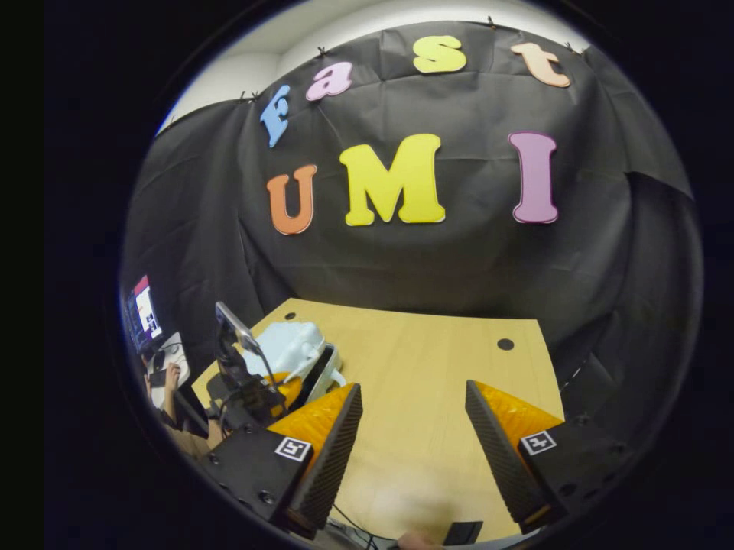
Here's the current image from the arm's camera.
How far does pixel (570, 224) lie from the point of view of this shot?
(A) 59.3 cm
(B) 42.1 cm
A
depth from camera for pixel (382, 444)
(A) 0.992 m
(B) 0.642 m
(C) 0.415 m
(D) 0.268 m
C
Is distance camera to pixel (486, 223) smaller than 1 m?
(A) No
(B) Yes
B
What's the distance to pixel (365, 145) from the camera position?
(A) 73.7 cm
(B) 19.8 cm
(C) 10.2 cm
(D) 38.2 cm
A
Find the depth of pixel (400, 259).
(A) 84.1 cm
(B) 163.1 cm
A
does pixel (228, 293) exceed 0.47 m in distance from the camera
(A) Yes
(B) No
A
